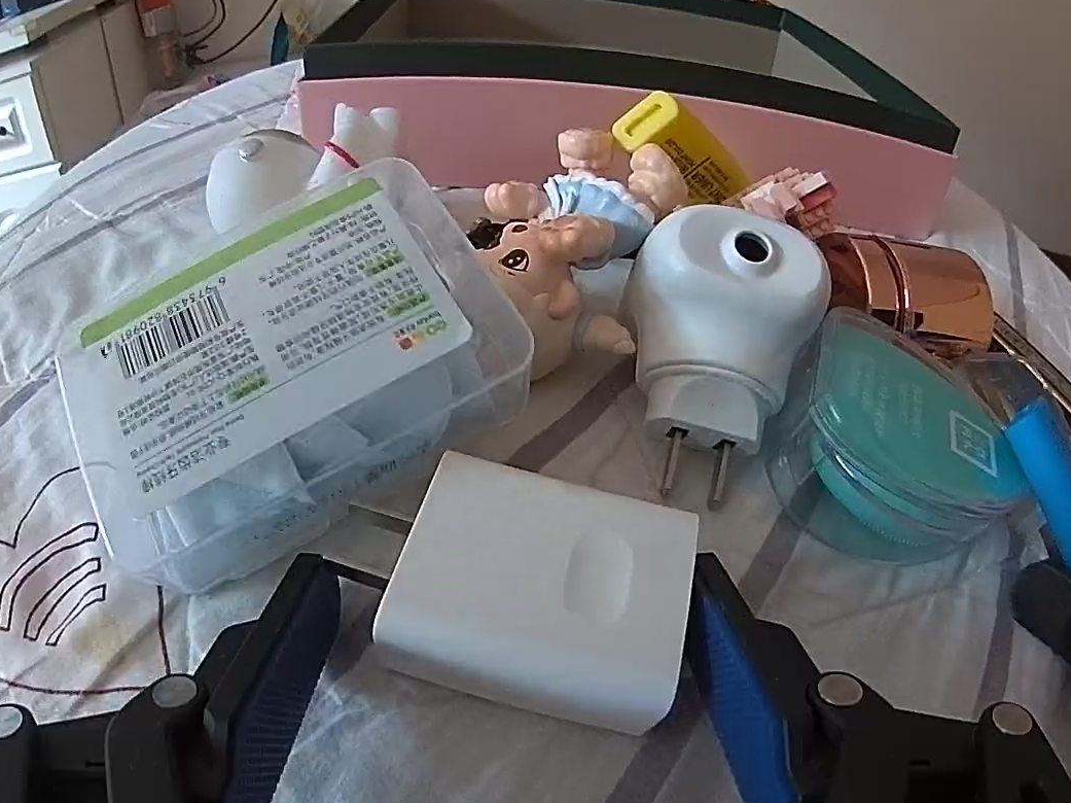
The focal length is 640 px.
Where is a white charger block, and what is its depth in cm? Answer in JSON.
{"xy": [537, 598], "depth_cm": 9.9}
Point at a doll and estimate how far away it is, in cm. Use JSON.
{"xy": [547, 248], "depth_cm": 15.1}
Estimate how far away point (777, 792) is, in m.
0.062
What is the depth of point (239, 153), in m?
0.177
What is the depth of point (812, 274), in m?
0.132
